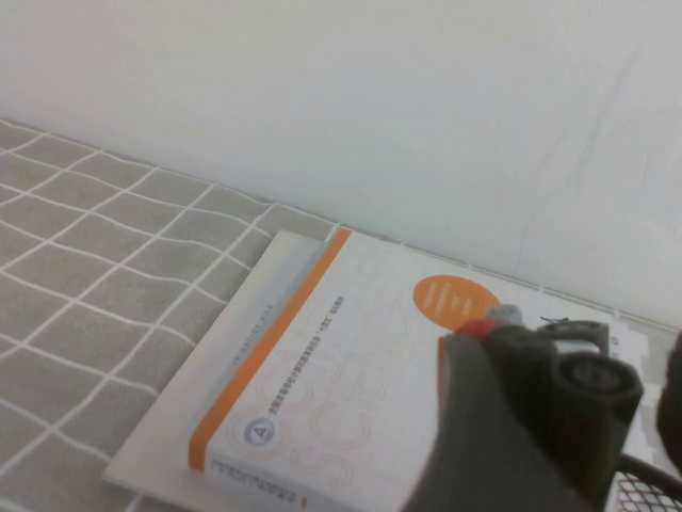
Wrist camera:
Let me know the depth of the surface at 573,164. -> 15.9 in
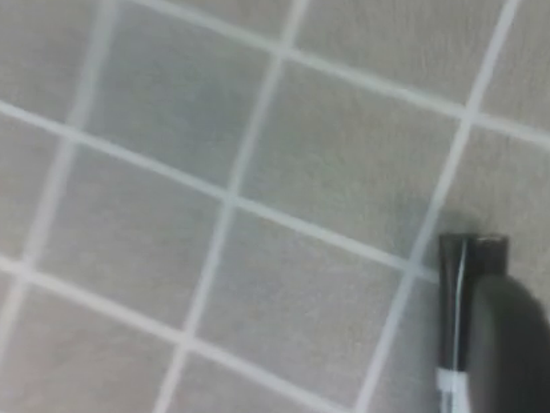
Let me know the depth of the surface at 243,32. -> 8.2 in
